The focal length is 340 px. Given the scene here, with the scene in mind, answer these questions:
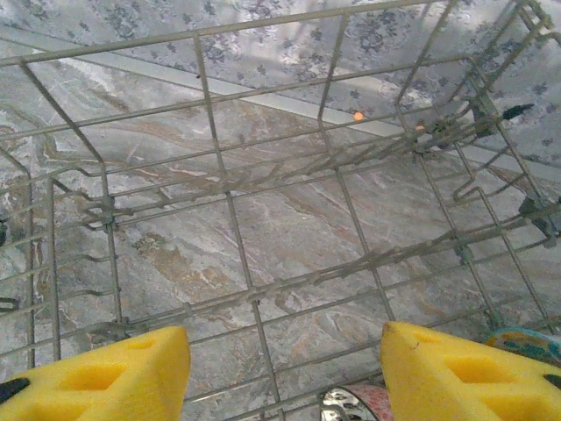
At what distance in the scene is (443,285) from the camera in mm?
338

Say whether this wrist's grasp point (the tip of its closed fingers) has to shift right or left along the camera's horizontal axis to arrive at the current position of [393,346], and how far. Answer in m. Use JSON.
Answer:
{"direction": "right", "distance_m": 0.027}

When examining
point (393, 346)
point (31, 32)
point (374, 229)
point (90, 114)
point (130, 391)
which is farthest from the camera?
point (31, 32)

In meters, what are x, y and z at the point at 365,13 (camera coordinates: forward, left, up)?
(0.319, -0.079, 0.185)

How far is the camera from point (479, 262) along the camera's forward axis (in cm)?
32.3

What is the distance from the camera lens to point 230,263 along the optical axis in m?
0.33

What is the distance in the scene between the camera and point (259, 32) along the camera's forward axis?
1.201 ft

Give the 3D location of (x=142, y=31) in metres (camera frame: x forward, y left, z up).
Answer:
(0.407, 0.167, 0.216)

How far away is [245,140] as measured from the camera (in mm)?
390

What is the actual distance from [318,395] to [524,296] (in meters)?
0.23

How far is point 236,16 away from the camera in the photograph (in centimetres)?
35.6

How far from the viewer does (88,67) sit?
1.374 ft

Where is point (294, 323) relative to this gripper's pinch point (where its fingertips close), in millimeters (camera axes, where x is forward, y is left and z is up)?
(222, -11, -68)

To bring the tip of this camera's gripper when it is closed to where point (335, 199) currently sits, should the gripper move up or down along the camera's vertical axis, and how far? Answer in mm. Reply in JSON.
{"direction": "up", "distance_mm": 48}

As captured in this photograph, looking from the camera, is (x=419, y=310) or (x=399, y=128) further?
(x=399, y=128)

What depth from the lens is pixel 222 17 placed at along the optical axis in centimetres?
36.3

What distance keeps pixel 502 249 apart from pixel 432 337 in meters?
0.34

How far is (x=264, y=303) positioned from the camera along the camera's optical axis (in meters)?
0.32

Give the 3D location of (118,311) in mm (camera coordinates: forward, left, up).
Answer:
(274, 131, -81)

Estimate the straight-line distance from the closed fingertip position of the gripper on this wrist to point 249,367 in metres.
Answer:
0.23

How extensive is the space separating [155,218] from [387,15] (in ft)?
0.97

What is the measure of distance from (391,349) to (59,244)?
0.35 m

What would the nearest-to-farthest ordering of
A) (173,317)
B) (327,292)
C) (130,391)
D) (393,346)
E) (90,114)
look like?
(130,391), (393,346), (173,317), (327,292), (90,114)

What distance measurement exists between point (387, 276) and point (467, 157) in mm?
182

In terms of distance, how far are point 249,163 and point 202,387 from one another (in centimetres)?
22.4

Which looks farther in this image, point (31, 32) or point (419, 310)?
point (31, 32)

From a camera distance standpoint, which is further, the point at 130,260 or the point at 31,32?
the point at 31,32
